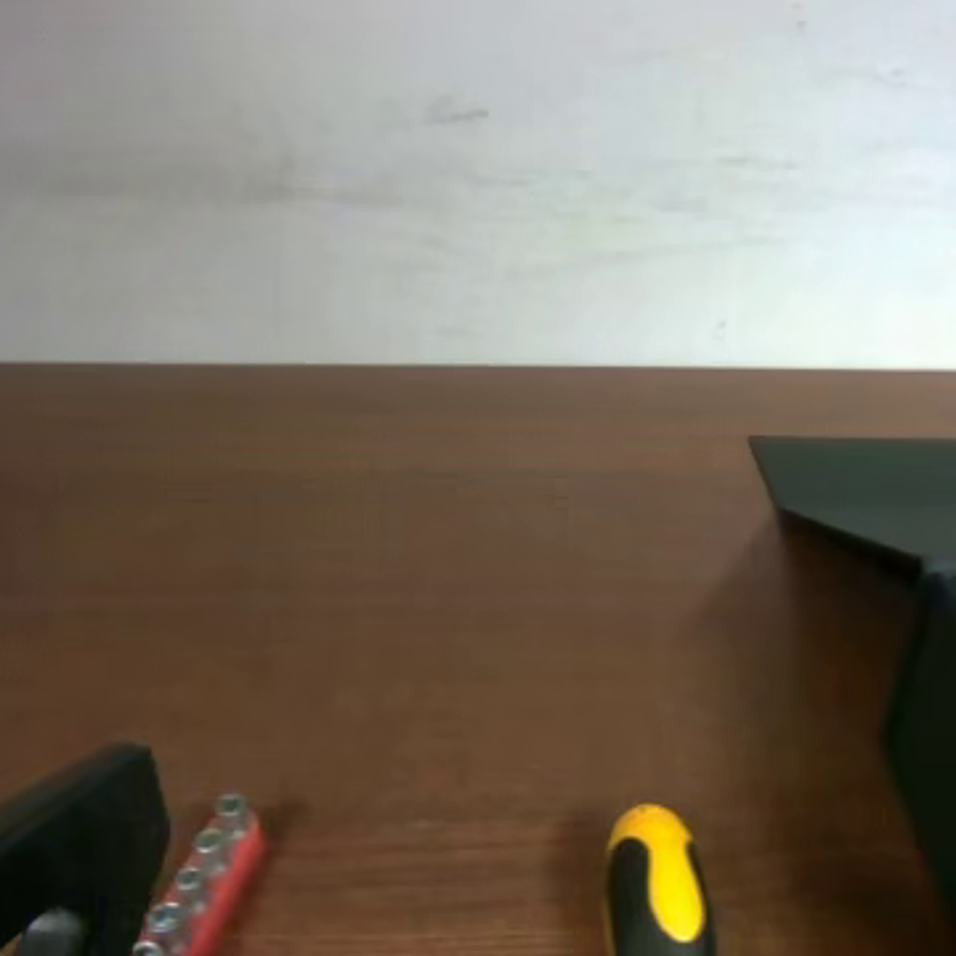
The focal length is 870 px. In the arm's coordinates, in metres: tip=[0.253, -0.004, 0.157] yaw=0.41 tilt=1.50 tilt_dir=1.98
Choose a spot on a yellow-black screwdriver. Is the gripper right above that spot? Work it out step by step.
Yellow-black screwdriver: at (659, 917)
Where the gripper would land: below the picture
Offset right in the picture ≈ 0.028 m
Offset up in the picture ≈ 0.077 m
Picture right, in the arm's axes = (cos(yaw), sin(yaw)) = (cos(0.41), sin(0.41)) = (0.917, 0.399)
Picture up, in the arm's axes = (-sin(yaw), cos(yaw)) = (-0.399, 0.917)
Move = offset right × picture right + offset up × picture up = 0.028 × (0.917, 0.399) + 0.077 × (-0.399, 0.917) = (-0.005, 0.082) m
Goal = tip + move = (0.253, -0.004) + (-0.005, 0.082) = (0.248, 0.078) m
Distance to move = √((-0.005)² + 0.082²) = 0.082 m
Lined up (within 0.02 m)? 0.082 ≥ 0.02, so no
